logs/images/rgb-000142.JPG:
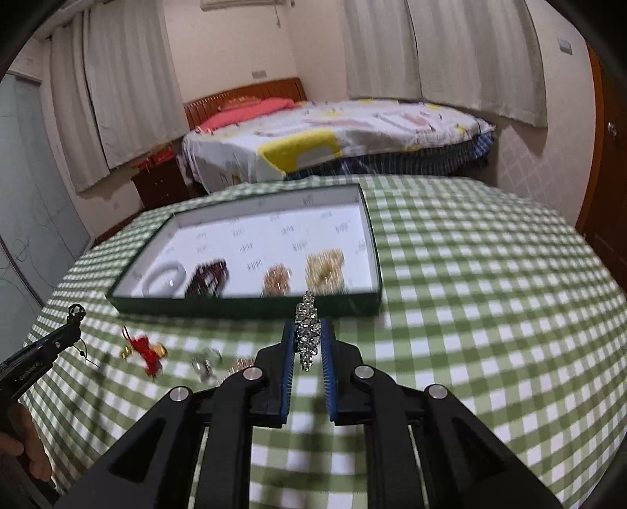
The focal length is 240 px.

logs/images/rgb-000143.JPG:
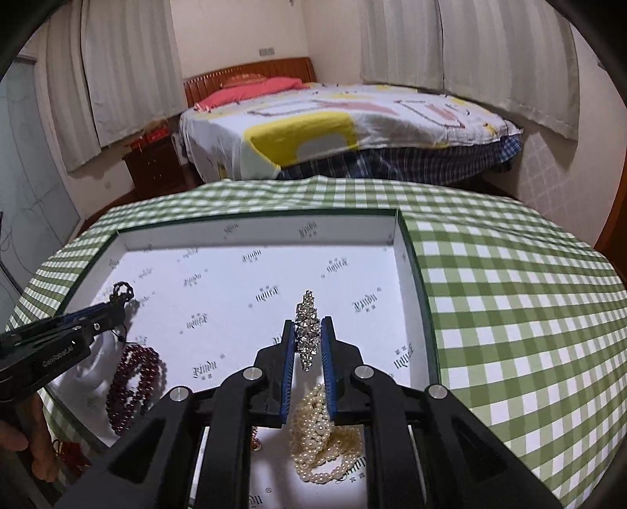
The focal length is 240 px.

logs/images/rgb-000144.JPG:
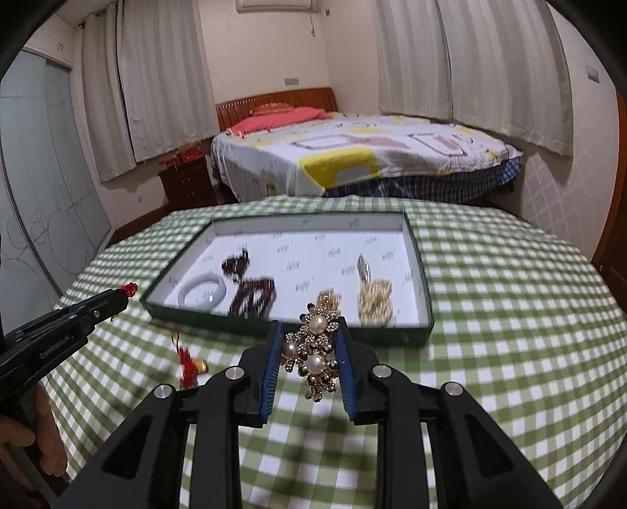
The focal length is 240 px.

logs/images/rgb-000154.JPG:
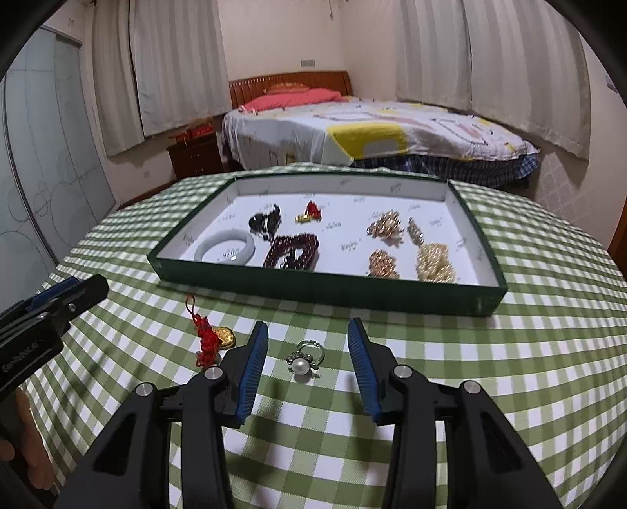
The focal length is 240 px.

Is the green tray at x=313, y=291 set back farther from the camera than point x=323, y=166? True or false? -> False.
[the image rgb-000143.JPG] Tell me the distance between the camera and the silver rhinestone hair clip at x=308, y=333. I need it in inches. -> Approximately 4.7 in.
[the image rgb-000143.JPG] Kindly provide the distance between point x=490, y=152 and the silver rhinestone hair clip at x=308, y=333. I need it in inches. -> Approximately 42.5 in.
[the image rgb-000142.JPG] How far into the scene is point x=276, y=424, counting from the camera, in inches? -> Approximately 2.4 in.
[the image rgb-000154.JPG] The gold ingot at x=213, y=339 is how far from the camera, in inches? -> Approximately 6.2 in.
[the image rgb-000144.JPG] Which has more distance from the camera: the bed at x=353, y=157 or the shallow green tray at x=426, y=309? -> The bed.
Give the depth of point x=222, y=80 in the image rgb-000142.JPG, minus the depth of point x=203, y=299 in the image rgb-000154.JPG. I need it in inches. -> 63.9 in.
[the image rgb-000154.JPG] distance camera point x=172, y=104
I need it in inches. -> Approximately 62.0 in.
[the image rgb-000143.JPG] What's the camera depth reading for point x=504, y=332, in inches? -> Approximately 4.9 in.
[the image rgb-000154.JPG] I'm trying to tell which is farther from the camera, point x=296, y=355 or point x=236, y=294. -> Point x=236, y=294.
